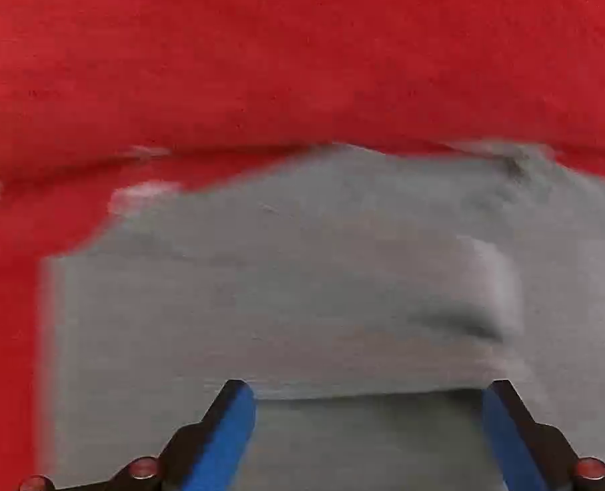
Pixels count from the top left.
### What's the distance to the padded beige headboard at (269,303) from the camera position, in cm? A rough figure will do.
No padded beige headboard in this image

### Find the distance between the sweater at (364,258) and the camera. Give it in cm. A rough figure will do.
21

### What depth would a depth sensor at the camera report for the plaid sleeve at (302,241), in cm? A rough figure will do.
No plaid sleeve in this image

